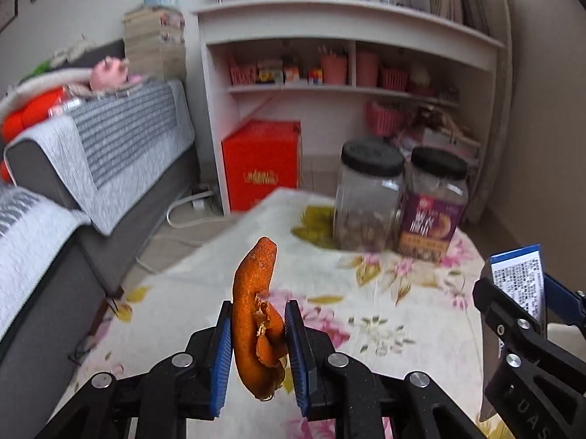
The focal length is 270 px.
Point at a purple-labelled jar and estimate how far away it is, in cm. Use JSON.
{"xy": [435, 209], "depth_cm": 33.0}
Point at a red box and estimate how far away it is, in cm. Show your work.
Pixel: (261, 165)
Endpoints: (224, 165), (300, 165)
Size in pixels = 300 − 224 = 76 px
Physical size ≈ 26.9 cm
Depth = focal length × physical size / size in pixels = 270 × 26.9 / 76 = 95.6 cm
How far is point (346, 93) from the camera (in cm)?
103.0
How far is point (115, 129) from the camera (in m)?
0.609
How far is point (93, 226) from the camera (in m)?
0.542
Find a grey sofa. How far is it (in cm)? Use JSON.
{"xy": [48, 217], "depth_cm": 40.6}
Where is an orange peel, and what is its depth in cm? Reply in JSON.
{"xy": [256, 326], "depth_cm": 10.0}
